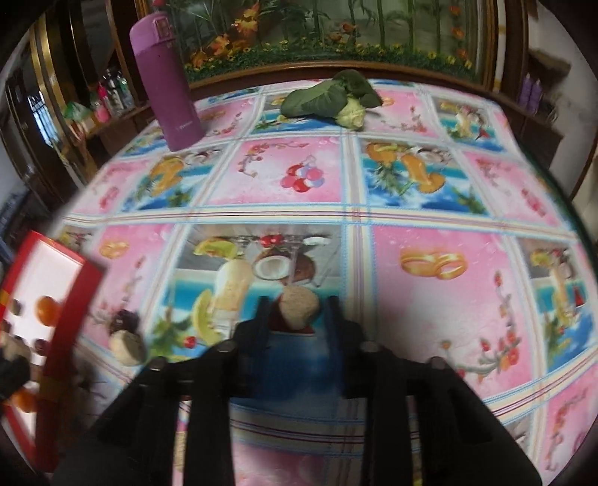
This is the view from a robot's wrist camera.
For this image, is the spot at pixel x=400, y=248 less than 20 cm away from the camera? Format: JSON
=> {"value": true}
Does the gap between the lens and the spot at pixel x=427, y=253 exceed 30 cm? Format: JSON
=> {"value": false}
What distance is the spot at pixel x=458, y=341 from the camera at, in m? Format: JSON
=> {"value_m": 0.103}
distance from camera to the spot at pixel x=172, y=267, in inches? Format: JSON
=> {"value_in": 6.3}
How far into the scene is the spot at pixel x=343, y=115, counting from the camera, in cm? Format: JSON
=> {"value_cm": 25.3}
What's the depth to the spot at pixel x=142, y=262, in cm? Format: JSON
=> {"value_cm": 16.7}
